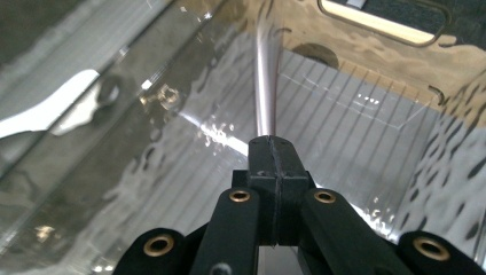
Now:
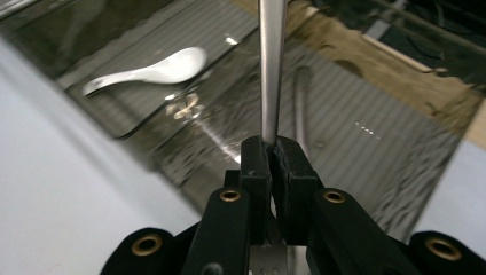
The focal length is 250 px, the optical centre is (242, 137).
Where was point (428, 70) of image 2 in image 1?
[427, 41]
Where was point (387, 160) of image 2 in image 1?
[384, 185]
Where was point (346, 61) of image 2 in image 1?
[310, 45]
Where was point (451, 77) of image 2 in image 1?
[462, 46]
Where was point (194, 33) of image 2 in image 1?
[106, 45]
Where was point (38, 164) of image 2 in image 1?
out of view
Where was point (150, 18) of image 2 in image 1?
[49, 35]
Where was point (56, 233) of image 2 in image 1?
out of view
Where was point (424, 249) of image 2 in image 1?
on the gripper
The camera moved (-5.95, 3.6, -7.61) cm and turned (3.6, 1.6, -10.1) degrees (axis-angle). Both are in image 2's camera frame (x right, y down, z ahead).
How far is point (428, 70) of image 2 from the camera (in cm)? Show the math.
Same point in image 1: (427, 41)
Lens distortion: small
With the camera's turn undone = (427, 41) rotated by (-3.6, -1.6, 10.1) degrees = (425, 92)
Parallax in y = 92 - 70 = 22 px
Pixels from centre = 92 - 137 = -45 px
Depth = (focal length * move down - pixels from centre * move ahead) / parallax = (250 * 3.6 - (-45) * (-7.61)) / 22 = (900 - 342.45) / 22 = 557.55 / 22 = 25.3 cm
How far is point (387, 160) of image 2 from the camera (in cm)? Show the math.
Same point in image 1: (384, 185)
Lens distortion: small
With the camera's turn undone = (384, 185) rotated by (-3.6, -1.6, 10.1) degrees = (365, 224)
Parallax in y = 224 - 160 = 64 px
Pixels from centre = 224 - 137 = 87 px
Depth = (focal length * move down - pixels from centre * move ahead) / parallax = (250 * 3.6 - 87 * (-7.61)) / 64 = (900 - (-662.07)) / 64 = 1562.07 / 64 = 24.4 cm
